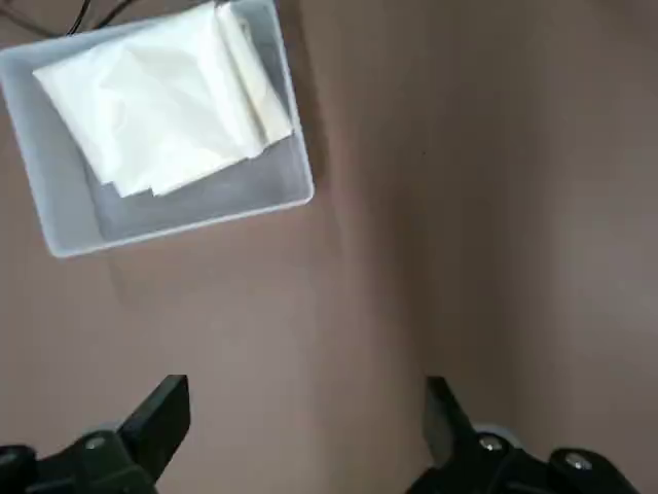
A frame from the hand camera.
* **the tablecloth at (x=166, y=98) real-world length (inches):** 10
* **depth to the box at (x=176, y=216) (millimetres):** 572
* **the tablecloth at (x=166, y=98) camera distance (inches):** 19
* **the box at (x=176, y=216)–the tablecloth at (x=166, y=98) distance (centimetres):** 16
